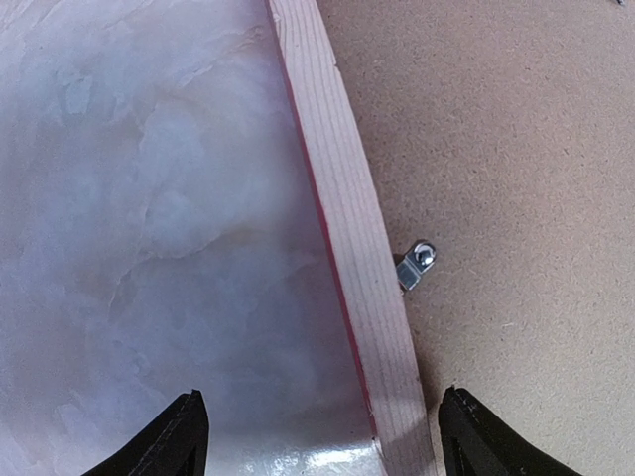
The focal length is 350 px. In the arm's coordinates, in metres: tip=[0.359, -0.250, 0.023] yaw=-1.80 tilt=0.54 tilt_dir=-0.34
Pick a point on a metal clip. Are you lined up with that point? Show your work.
Metal clip: pixel (413, 265)
Where the gripper would land: (319, 395)
Error right in the picture ≈ 0.030 m
Error up in the picture ≈ 0.043 m
Picture right, in the arm's axes = (cos(yaw), sin(yaw)) = (cos(-1.80), sin(-1.80)) = (-0.227, -0.974)
Picture up, in the arm's axes = (-sin(yaw), cos(yaw)) = (0.974, -0.227)
Move = error right · picture right + error up · picture up = 0.030 · (-0.227, -0.974) + 0.043 · (0.974, -0.227) = (0.035, -0.039) m
Goal = tip + move = (0.359, -0.250) + (0.035, -0.039) = (0.394, -0.289) m
Distance to move = √(0.035² + (-0.039)²) = 0.052 m
Lined up (within 0.02 m)? 0.052 ≥ 0.02, so no
